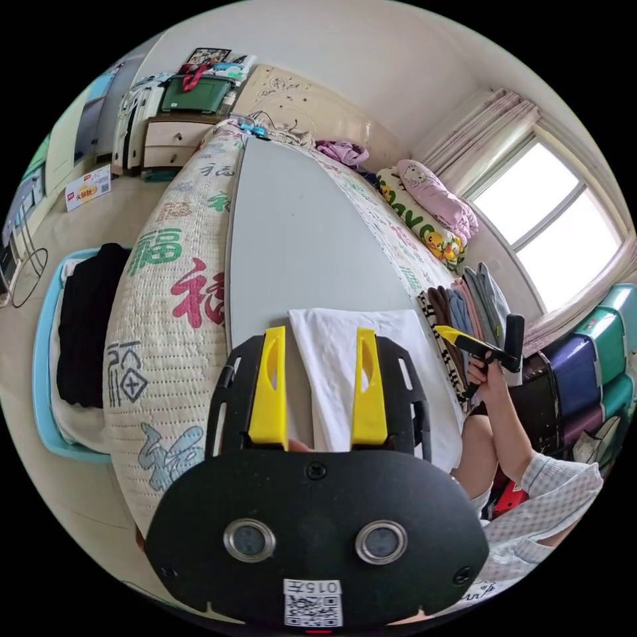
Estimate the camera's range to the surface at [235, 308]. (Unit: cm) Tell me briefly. About 21 cm from the camera.
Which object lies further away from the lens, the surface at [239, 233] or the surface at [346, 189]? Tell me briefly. That's the surface at [346, 189].
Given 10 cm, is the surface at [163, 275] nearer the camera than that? No.
